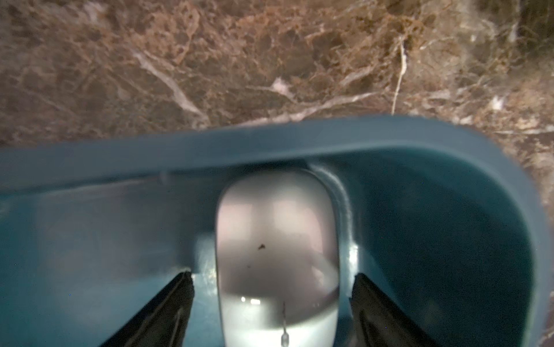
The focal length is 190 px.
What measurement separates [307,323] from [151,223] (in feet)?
0.28

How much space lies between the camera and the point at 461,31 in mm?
96

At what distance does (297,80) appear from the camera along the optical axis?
0.299 ft

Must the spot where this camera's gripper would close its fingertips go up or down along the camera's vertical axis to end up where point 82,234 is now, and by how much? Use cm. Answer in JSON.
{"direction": "up", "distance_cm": 2.3}

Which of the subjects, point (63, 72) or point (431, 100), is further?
point (431, 100)

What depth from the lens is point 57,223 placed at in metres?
0.09

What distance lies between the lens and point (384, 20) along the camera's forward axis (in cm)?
9.0

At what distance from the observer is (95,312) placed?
99 mm

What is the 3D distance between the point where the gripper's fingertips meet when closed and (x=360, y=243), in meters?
0.05

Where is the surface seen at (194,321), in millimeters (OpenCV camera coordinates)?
(-42, 76, 106)

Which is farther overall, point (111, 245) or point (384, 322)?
point (111, 245)

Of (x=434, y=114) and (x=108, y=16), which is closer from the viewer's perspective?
(x=108, y=16)

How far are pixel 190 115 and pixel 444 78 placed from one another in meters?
0.13

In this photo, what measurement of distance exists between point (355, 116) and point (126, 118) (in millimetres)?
107

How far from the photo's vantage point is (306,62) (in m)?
0.09

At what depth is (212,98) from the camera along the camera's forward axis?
88 millimetres

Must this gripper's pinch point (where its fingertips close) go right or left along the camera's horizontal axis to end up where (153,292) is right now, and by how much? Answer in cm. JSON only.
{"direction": "left", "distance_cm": 6.1}

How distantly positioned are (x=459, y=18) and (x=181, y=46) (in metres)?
0.13

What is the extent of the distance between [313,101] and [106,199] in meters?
0.11

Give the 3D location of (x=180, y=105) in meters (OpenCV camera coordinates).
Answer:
(-0.040, -0.028, 0.087)

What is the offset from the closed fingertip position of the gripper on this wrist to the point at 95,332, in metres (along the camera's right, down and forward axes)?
(-0.091, 0.028, 0.006)

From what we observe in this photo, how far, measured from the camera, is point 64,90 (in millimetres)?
81

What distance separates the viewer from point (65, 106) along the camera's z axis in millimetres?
82

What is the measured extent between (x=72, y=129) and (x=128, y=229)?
4.8 centimetres

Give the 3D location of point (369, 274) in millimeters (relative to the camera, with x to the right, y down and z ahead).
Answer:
(52, 49, 101)
